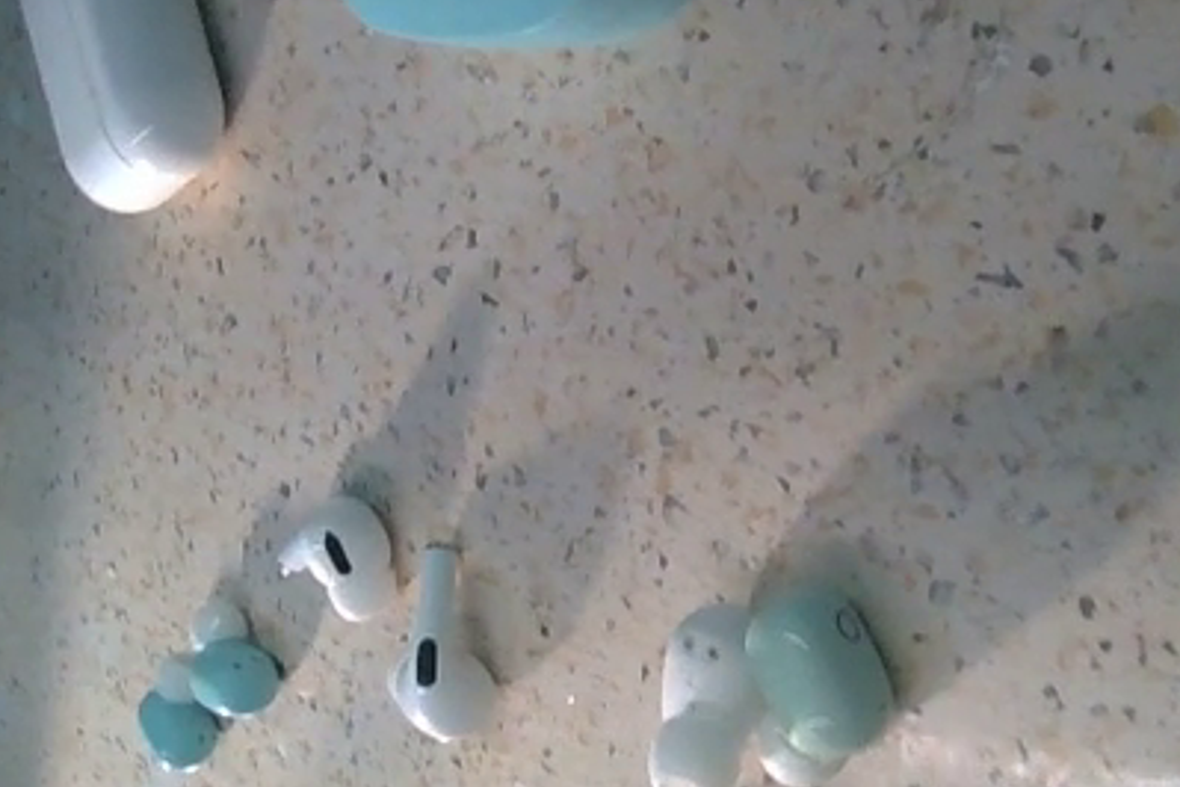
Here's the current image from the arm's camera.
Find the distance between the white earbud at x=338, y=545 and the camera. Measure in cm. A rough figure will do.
20 cm

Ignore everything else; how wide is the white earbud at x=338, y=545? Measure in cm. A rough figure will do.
2 cm

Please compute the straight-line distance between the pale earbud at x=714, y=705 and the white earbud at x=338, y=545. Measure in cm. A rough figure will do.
8 cm

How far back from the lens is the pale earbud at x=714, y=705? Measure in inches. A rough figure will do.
6 in

